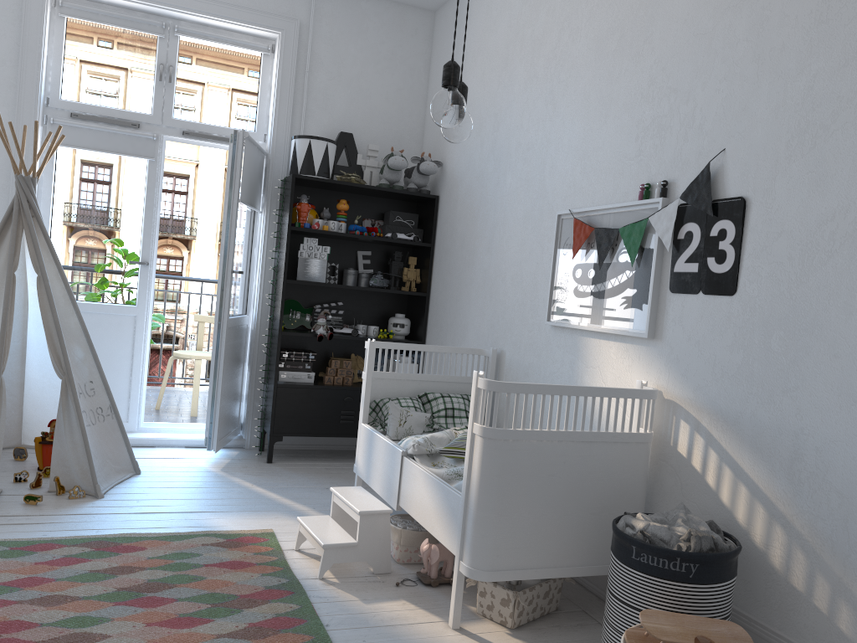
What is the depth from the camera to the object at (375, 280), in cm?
462.8
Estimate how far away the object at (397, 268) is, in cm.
472.2
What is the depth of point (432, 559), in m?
2.688
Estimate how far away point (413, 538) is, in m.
2.944
